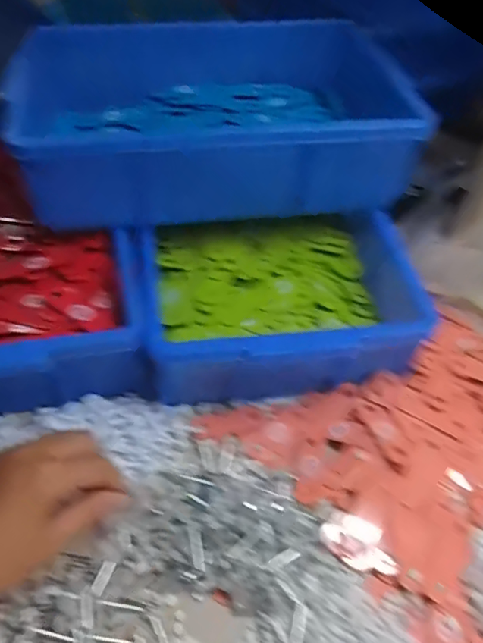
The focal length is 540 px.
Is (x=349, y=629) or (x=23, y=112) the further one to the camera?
(x=23, y=112)

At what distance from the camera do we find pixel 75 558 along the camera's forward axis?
392 mm

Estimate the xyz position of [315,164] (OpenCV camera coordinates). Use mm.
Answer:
(65, -140, 484)

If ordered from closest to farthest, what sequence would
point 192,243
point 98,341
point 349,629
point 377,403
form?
point 349,629 → point 98,341 → point 377,403 → point 192,243

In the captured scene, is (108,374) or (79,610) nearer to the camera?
(79,610)

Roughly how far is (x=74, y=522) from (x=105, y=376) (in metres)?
0.135

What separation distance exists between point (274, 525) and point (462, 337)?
28.6 centimetres

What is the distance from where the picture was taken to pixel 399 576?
39.2 centimetres

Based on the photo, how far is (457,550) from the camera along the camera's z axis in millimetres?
402

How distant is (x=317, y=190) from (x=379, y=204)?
0.237 feet

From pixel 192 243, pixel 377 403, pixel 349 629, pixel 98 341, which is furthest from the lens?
pixel 192 243

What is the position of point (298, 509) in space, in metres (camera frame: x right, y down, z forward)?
(0.045, 0.147, 0.421)

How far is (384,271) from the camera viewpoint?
53.1cm

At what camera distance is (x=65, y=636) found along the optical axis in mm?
358

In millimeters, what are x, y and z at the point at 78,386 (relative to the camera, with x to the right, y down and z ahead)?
(-140, 56, 461)

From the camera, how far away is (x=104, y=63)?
1.901ft

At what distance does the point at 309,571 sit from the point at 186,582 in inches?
3.56

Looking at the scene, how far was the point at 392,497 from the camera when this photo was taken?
1.393 ft

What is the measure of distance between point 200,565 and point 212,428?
0.126 metres

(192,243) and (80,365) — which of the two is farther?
(192,243)

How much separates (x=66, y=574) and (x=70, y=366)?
154 mm

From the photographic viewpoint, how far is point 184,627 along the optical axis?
0.371 metres

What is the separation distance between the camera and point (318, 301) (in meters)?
0.551
